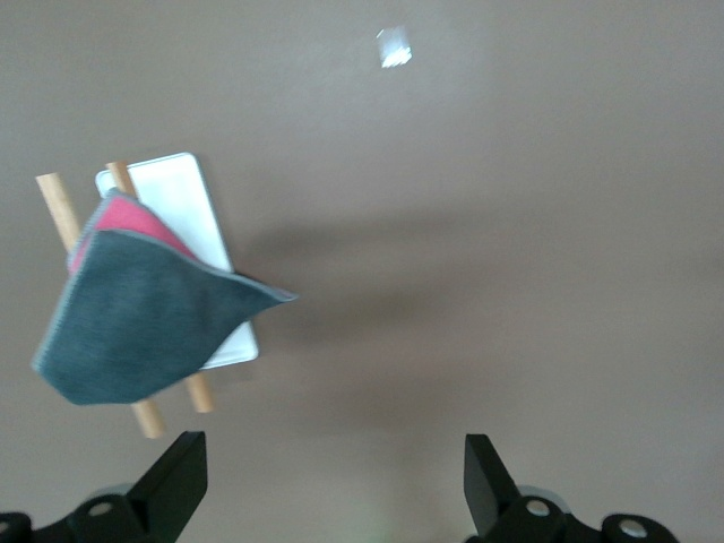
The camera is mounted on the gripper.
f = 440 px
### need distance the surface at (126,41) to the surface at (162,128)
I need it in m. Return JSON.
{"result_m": 0.08}

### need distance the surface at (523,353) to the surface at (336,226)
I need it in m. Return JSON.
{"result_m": 0.27}

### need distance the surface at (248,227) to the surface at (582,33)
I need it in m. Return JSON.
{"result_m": 0.39}

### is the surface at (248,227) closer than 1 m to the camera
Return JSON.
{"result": true}

